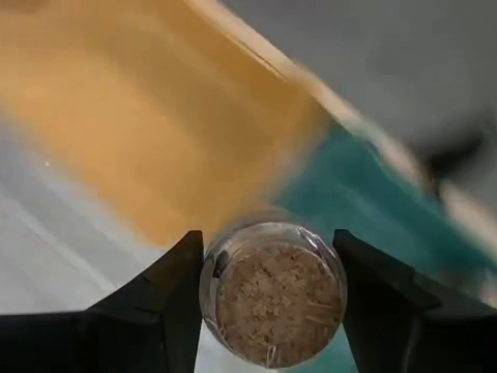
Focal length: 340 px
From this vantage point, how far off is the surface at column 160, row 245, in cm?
26.2 cm
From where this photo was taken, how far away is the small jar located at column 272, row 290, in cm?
9.0 cm
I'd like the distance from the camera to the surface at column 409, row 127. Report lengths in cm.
29.3 cm
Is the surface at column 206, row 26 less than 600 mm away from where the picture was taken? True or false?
true
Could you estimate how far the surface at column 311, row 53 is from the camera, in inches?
11.9 in
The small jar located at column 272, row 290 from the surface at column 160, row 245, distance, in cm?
18.9 cm
